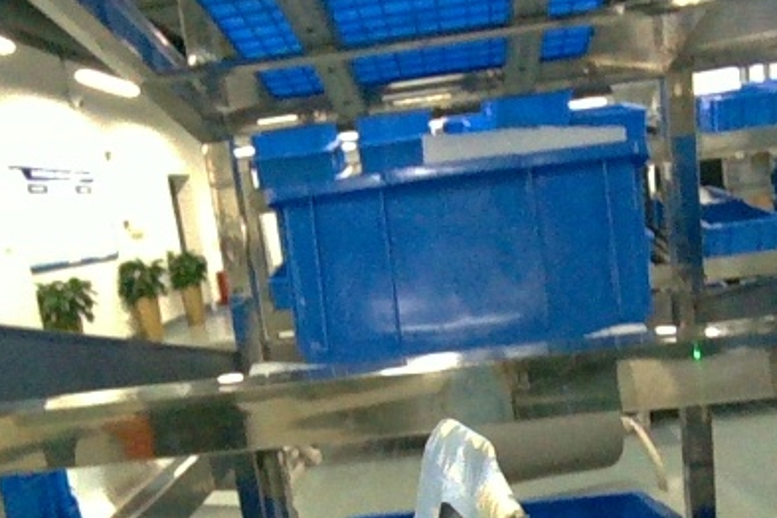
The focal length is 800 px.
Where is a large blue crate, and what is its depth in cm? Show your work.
Location: (495, 252)
Edges: (290, 277), (644, 234)
Size in pixels = √((644 - 290)² + (277 - 234)²) = 357 px
Real size ≈ 32.6 cm
Distance = focal length × real size / size in pixels = 800 × 32.6 / 357 = 73.1 cm
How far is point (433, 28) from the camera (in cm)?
89.9
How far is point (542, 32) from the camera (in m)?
0.882
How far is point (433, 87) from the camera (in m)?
1.051
